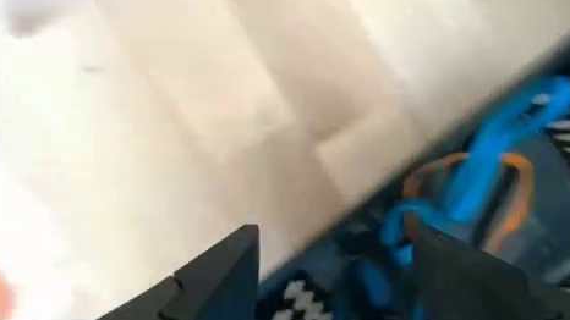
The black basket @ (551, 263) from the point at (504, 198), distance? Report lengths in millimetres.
39 mm

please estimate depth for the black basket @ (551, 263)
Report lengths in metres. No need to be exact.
0.18 m

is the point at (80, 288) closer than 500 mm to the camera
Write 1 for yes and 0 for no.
1

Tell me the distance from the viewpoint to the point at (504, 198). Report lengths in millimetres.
174 mm

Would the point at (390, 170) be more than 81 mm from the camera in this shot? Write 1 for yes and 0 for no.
1

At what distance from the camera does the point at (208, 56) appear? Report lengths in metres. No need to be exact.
0.19 m

